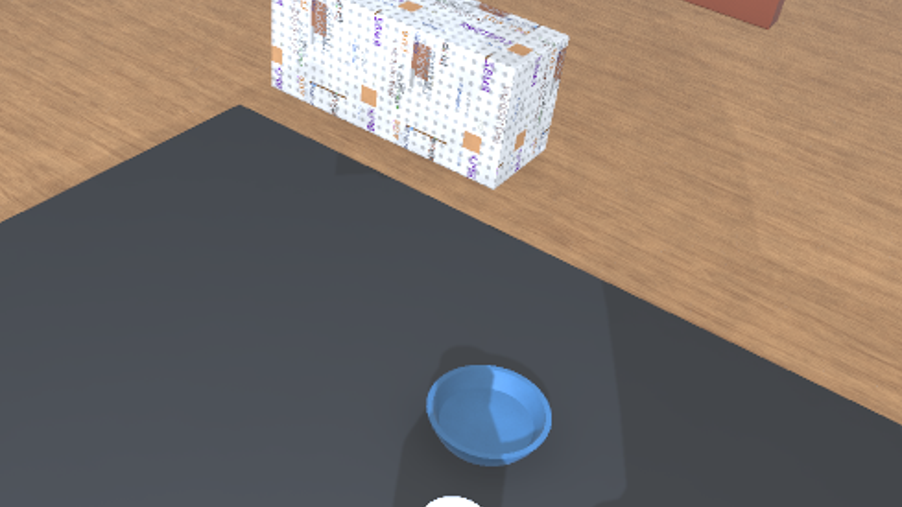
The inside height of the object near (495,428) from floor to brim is 1.2 cm.
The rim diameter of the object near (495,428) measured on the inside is 7.1 cm.
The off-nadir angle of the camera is 53°.
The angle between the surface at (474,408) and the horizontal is 0°.
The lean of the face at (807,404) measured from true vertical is 90°.
